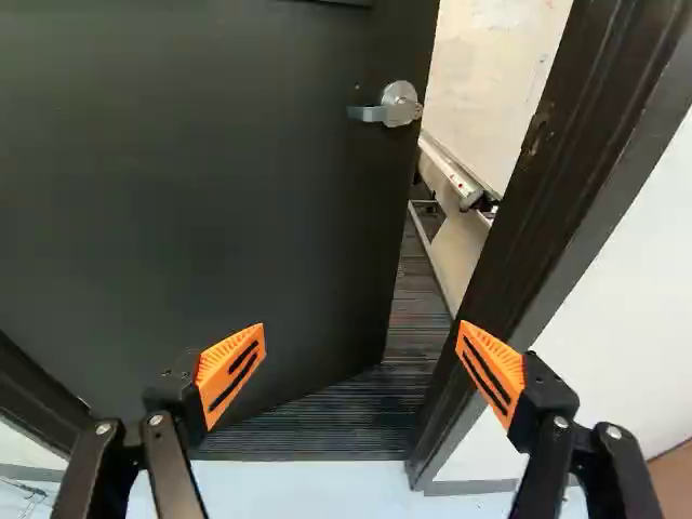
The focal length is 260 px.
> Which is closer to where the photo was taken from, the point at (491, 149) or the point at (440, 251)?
the point at (491, 149)
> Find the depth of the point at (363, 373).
114.3 cm
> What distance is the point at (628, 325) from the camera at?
35.2 cm
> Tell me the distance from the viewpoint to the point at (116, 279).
52.0 cm
